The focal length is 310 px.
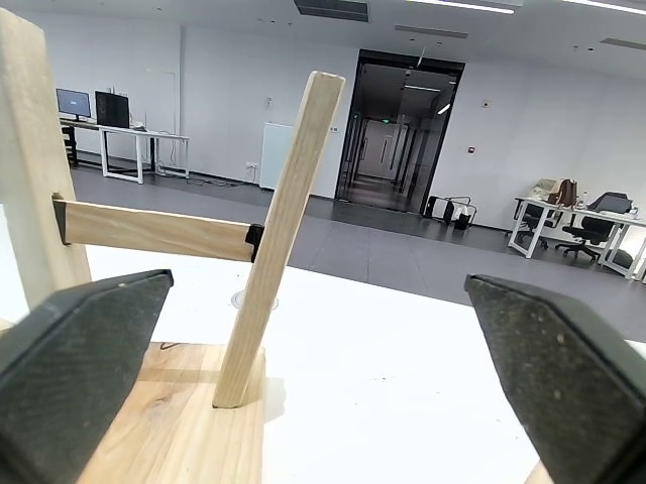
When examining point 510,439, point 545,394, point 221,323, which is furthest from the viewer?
point 221,323

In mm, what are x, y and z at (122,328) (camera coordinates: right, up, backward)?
(-47, -16, -73)

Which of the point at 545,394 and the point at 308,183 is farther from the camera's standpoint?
the point at 308,183

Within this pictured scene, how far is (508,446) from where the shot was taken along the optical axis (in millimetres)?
235

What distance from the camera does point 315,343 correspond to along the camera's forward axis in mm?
319

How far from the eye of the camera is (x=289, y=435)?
0.212m

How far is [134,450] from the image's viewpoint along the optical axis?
0.537 feet

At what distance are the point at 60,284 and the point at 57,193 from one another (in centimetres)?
5.6

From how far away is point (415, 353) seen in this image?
1.090ft

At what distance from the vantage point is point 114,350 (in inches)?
2.75

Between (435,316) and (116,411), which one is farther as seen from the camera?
(435,316)

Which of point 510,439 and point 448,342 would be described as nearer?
point 510,439

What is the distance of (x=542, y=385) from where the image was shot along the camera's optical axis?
0.064 m

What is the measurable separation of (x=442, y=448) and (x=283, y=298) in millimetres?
237

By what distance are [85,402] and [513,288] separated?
0.096 meters

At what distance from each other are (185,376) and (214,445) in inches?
2.49

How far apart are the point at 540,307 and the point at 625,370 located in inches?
0.73

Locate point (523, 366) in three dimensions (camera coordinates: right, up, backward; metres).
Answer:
(0.046, -0.025, -0.071)

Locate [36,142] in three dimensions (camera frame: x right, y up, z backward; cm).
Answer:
(-15.6, 6.4, -16.5)

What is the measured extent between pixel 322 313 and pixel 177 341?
16.4cm

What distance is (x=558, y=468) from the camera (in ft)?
0.197

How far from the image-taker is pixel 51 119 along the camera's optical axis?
0.579ft

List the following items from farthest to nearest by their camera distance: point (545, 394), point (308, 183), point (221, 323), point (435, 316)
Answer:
point (435, 316), point (221, 323), point (308, 183), point (545, 394)
